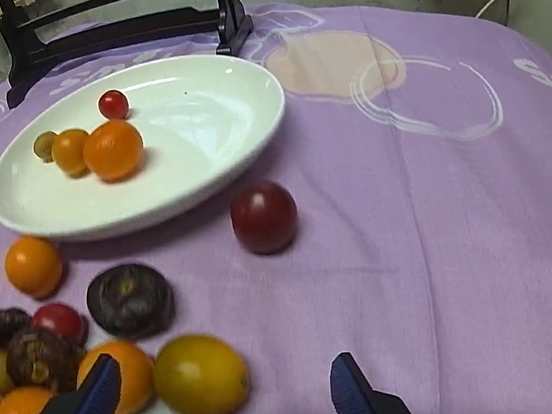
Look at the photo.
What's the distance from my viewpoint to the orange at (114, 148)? about 25.2 cm
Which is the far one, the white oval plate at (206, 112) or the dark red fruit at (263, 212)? the white oval plate
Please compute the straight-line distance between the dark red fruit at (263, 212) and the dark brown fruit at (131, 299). about 8.2 cm
